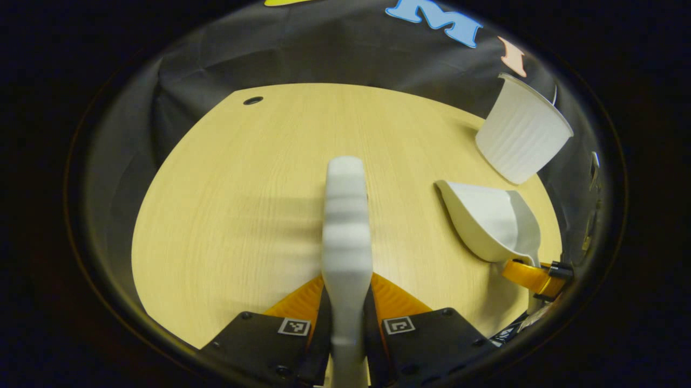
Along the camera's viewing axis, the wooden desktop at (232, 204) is 0.182 meters out.
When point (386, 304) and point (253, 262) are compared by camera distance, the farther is point (253, 262).
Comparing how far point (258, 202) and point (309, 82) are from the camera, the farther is point (309, 82).
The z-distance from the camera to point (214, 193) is 0.186 meters.
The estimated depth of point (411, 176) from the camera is 0.232 meters.
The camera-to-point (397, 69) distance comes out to 0.389 meters.
